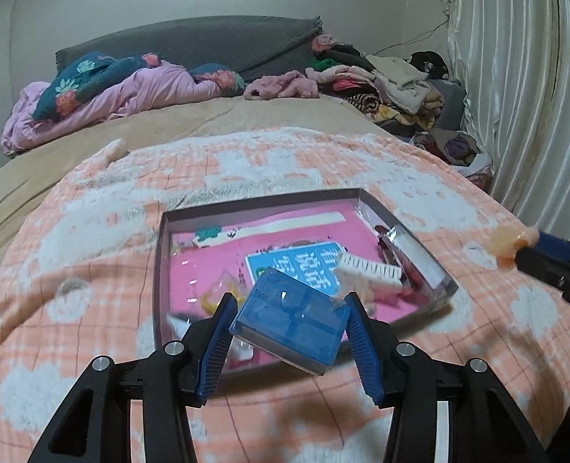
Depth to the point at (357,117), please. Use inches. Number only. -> 39.7
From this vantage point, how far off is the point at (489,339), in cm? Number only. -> 21.2
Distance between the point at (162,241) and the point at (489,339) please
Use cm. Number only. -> 40.7
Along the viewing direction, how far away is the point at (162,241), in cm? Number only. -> 28.3
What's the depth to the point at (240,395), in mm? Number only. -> 178
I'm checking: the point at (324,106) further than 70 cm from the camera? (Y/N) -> Y
